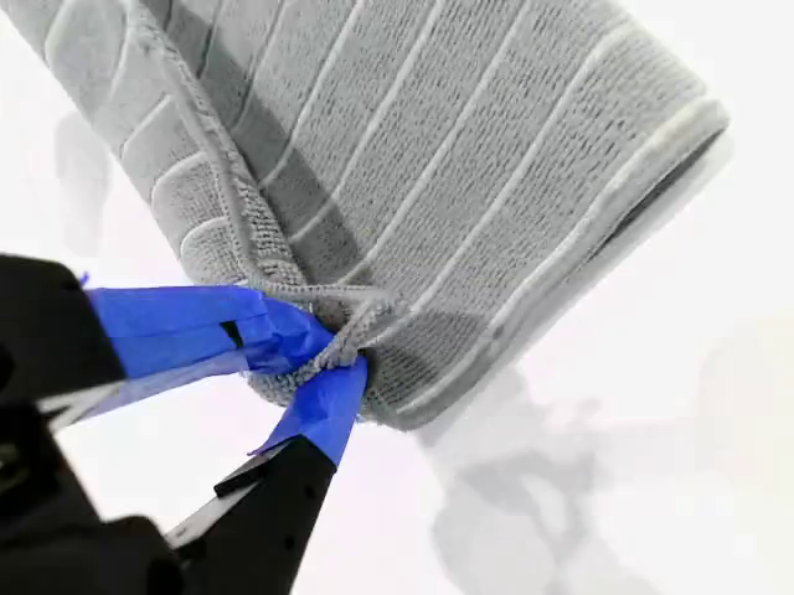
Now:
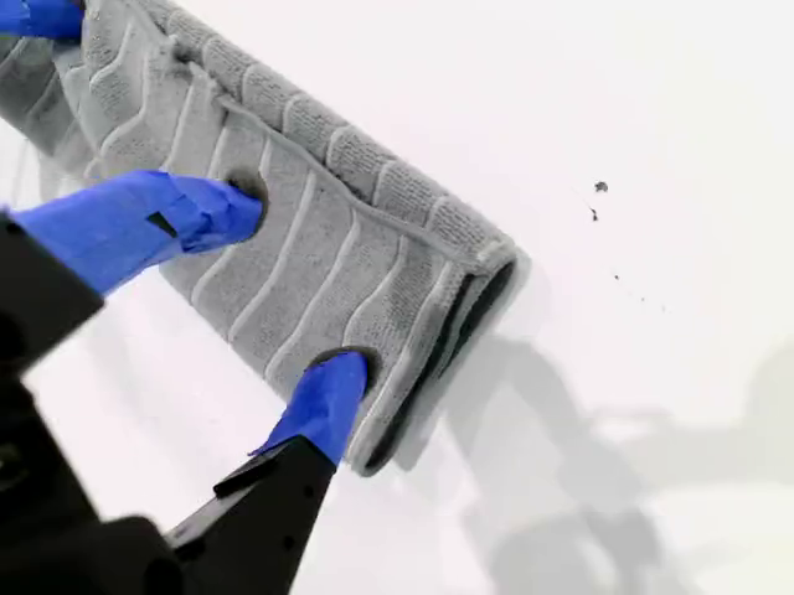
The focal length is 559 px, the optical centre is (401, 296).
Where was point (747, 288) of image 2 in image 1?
out of view
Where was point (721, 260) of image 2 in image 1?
out of view
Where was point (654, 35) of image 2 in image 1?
out of view
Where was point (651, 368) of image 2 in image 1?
out of view
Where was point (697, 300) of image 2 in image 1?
out of view
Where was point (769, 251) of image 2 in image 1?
out of view
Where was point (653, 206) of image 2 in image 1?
out of view
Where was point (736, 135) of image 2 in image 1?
out of view
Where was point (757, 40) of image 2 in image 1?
out of view
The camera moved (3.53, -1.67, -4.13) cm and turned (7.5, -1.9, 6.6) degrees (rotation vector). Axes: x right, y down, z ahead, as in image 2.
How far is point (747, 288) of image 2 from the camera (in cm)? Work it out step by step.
In image 1: out of view, so can't triangulate
Estimated depth ≈ 15.5 cm
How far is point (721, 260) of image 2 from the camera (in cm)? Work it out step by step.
In image 1: out of view, so can't triangulate
Estimated depth ≈ 15.8 cm
